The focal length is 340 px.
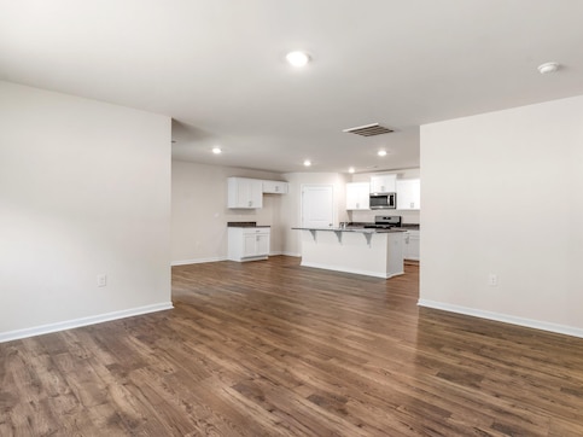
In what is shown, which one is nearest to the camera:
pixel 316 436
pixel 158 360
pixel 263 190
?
pixel 316 436

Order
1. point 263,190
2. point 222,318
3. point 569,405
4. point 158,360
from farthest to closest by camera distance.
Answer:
point 263,190
point 222,318
point 158,360
point 569,405

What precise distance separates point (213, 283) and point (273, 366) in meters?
3.39

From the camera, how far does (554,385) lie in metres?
2.38

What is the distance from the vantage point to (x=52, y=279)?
340cm

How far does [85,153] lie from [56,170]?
1.08 ft

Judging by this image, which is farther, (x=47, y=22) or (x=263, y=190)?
(x=263, y=190)

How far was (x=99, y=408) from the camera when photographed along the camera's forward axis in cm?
207

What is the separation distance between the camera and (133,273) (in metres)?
3.96

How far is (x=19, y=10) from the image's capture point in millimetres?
1999

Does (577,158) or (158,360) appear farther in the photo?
(577,158)

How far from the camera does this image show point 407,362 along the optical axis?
274 cm

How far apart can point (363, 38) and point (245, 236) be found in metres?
6.55

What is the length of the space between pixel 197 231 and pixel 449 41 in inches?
269

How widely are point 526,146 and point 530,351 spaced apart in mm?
2142

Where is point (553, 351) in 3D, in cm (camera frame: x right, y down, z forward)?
(232, 118, 299)

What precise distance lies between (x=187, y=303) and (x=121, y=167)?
194 cm

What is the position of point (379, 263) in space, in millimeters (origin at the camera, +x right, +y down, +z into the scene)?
(1698, 875, 6479)

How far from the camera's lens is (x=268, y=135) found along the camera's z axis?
16.9 feet

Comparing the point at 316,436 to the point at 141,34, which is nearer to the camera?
the point at 316,436

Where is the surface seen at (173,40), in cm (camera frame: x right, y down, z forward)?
(-83, -124, 233)

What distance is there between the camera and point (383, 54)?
252 cm

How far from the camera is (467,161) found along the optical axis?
411 centimetres
